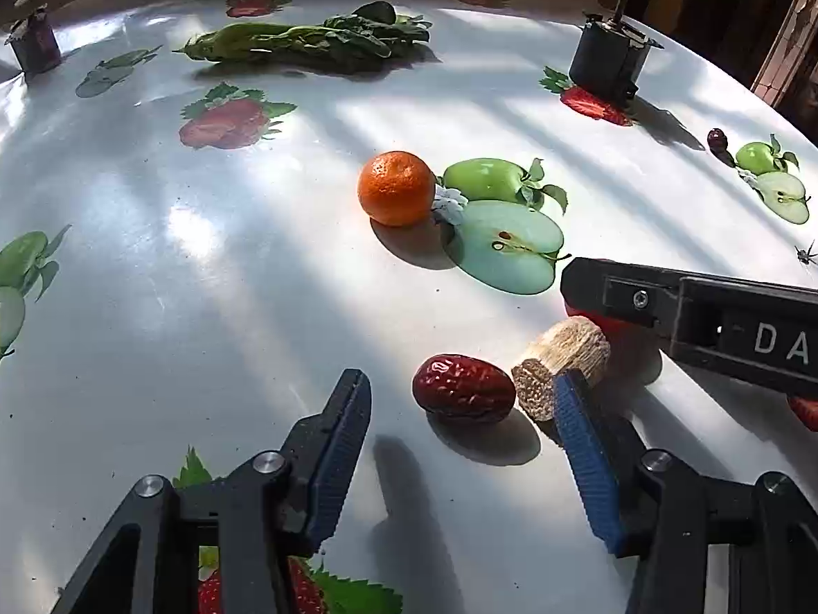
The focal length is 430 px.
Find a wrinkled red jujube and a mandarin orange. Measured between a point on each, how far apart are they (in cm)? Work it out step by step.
Wrinkled red jujube: pixel (463, 386), depth ≈ 12.7 cm
Mandarin orange: pixel (397, 188), depth ≈ 17.1 cm
Offset in the image plane ≈ 7.3 cm
Depth offset = 17.1 - 12.7 = 4.4 cm
Straight-line distance = sqrt(offset in the image plane^2 + depth offset^2) = sqrt(7.3^2 + 4.4^2) = 8.5 cm
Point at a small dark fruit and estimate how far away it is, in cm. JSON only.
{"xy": [717, 140], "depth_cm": 29.8}
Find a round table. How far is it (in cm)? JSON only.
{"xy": [118, 285], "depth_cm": 13.9}
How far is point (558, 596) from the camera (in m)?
0.101
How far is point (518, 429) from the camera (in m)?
0.138
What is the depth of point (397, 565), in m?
0.102
